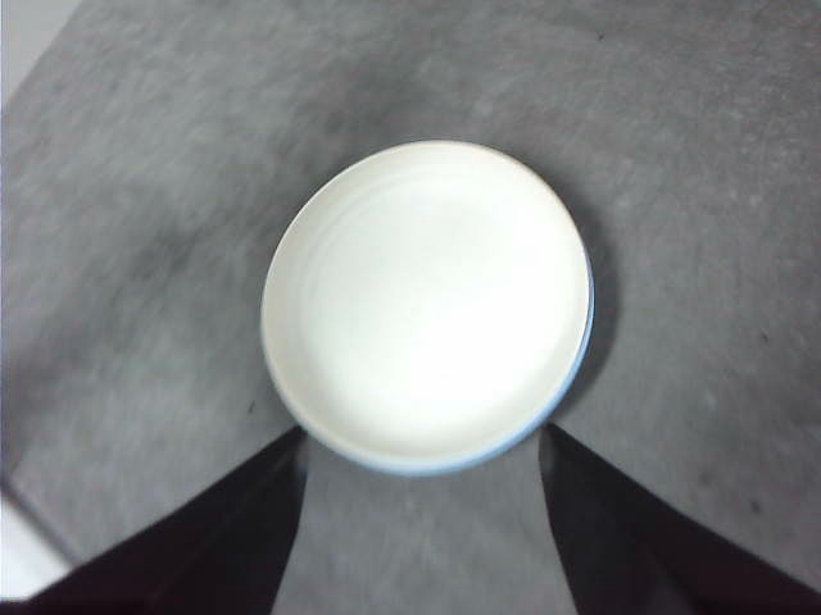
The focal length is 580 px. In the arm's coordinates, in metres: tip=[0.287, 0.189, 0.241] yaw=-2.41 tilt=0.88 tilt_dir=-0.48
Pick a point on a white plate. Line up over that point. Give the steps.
White plate: pixel (429, 294)
Going straight down, the gripper lands at: (576, 522)
Error right in the image ≈ -0.075 m
Error up in the image ≈ 0.137 m
Image right, in the arm's axes = (cos(yaw), sin(yaw)) = (cos(-2.41), sin(-2.41)) = (-0.744, -0.668)
Image up, in the arm's axes = (-sin(yaw), cos(yaw)) = (0.668, -0.744)
Move = error right * image right + error up * image up = -0.075 * (-0.744, -0.668) + 0.137 * (0.668, -0.744) = (0.147, -0.052) m
New position = tip + move = (0.287, 0.189) + (0.147, -0.052) = (0.434, 0.137) m
Distance to move = sqrt(0.147^2 + (-0.052)^2) = 0.156 m
Lined up before the move (within 0.02 m)? 0.156 >= 0.02, so no
